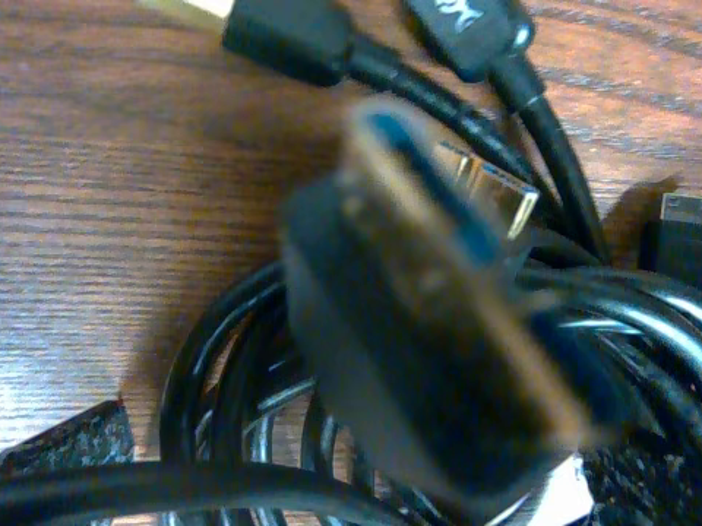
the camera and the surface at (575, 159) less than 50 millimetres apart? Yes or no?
No
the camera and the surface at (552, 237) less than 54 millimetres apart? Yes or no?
No
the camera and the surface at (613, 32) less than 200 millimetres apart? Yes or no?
Yes
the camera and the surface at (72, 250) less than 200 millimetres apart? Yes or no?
Yes
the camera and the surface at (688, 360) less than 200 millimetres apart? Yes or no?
Yes
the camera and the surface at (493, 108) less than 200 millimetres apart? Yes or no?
Yes
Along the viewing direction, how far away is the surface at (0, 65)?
~83 millimetres
